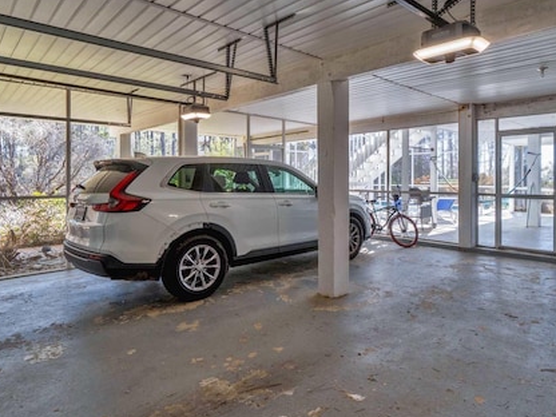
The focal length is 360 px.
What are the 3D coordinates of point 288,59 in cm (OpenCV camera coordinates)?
(14, -186, 442)

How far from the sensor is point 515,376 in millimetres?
2357

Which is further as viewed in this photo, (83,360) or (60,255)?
(60,255)

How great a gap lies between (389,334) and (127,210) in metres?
2.67

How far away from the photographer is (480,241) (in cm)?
677

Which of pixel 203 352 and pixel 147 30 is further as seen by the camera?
pixel 147 30

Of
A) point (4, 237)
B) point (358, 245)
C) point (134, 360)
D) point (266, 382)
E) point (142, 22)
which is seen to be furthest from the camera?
point (4, 237)

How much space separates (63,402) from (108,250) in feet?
4.87

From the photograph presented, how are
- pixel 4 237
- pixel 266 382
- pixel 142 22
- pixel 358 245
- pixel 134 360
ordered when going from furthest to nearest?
pixel 4 237
pixel 358 245
pixel 142 22
pixel 134 360
pixel 266 382

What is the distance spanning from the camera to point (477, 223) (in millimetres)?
6776

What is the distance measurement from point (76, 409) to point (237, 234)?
91.1 inches

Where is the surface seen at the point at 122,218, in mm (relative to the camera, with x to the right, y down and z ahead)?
(-1436, 79, 3681)

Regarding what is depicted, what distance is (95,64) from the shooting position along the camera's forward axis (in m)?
5.14

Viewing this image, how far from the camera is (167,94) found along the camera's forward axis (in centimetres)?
671

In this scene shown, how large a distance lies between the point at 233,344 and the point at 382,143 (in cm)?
930

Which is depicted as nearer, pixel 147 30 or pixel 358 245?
pixel 147 30

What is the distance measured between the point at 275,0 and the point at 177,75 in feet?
9.66

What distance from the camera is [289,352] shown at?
2.90 m

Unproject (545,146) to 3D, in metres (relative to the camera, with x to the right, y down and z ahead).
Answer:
(4.79, -1.10, 5.87)

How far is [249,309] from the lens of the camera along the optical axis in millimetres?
3875

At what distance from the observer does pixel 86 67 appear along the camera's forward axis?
5323mm

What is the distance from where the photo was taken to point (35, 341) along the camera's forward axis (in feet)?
11.2

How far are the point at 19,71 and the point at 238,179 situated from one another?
3609mm
